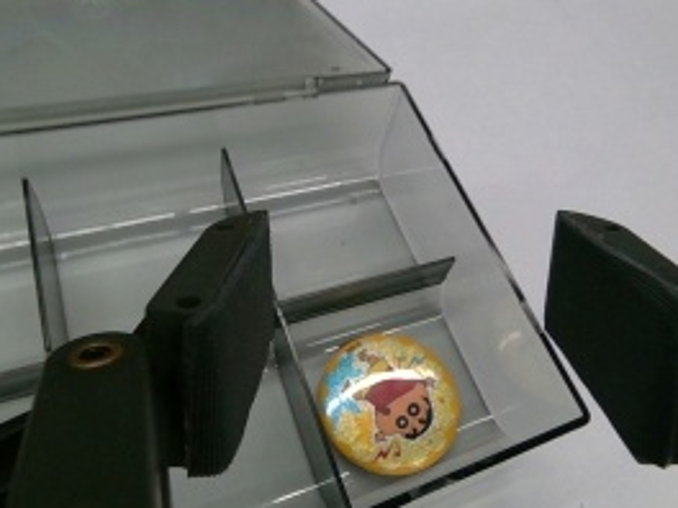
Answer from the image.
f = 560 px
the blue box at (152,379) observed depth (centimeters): Not in the image.
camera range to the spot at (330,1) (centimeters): 25.8
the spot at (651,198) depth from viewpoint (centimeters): 23.2
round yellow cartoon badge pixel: (391,404)
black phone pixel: No black phone in this image.
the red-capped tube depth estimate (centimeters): No red-capped tube in this image.
